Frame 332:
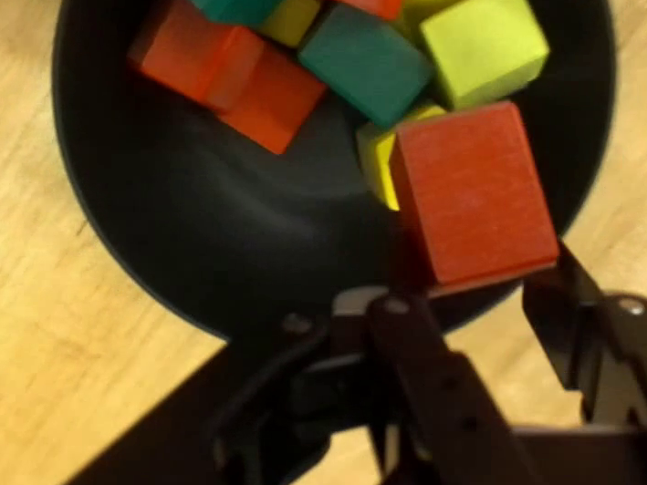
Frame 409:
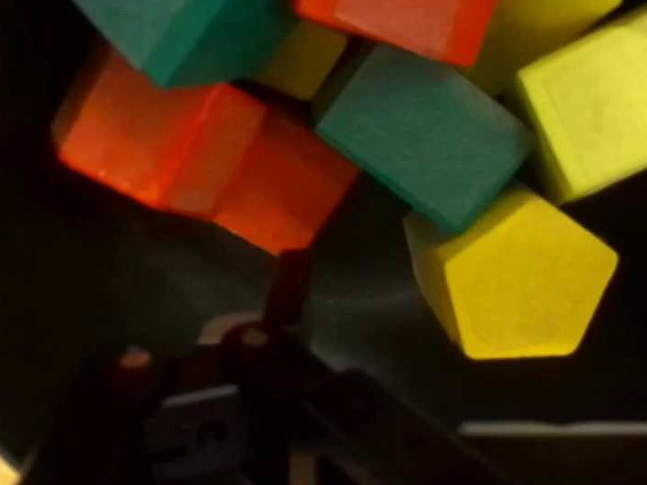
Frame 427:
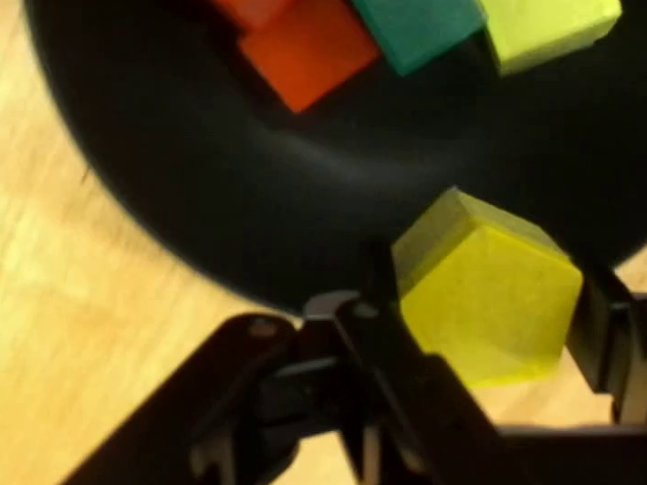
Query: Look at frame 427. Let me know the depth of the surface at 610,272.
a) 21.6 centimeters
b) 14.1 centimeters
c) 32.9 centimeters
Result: b
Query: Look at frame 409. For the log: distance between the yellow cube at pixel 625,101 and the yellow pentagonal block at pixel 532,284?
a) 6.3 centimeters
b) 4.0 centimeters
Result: b
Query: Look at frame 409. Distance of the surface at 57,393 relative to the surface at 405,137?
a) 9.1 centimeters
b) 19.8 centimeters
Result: a
